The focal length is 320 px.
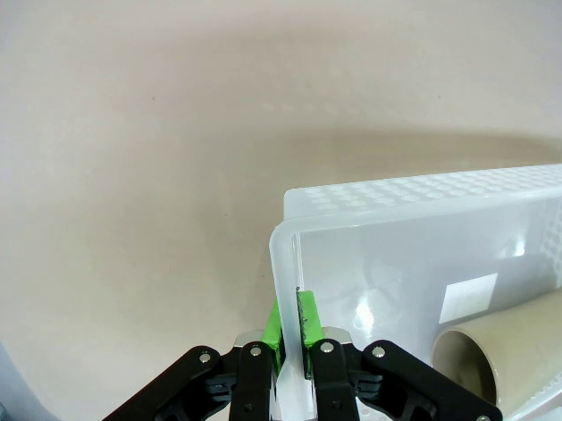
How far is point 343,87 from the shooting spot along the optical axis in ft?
0.602

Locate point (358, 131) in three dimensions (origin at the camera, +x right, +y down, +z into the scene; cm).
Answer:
(4.8, -4.9, 19.2)

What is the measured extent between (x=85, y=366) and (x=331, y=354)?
0.337m

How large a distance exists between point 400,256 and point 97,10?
27.2 cm

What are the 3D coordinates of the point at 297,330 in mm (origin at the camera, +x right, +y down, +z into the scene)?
(6, 44, 115)

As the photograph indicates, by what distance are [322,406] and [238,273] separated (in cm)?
16.2

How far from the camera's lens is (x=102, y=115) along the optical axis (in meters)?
0.196

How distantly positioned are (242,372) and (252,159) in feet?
0.457

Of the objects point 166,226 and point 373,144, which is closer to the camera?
point 373,144

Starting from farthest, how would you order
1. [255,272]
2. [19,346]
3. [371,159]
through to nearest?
[19,346] → [255,272] → [371,159]

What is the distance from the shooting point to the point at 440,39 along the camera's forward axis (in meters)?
0.168

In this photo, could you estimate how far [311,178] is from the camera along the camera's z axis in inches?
8.04

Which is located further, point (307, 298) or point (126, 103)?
point (126, 103)

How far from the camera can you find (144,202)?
21.7 cm

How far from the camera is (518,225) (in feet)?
0.649

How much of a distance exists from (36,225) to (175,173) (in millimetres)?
156

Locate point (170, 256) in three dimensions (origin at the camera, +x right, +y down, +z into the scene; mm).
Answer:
(-83, 34, 231)

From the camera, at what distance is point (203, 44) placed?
0.178 m

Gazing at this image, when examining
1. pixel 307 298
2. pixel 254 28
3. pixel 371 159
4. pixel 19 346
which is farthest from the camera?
pixel 19 346

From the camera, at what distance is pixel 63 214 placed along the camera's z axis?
0.226m

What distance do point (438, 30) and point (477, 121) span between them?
0.065 meters

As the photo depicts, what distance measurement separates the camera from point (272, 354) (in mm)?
98
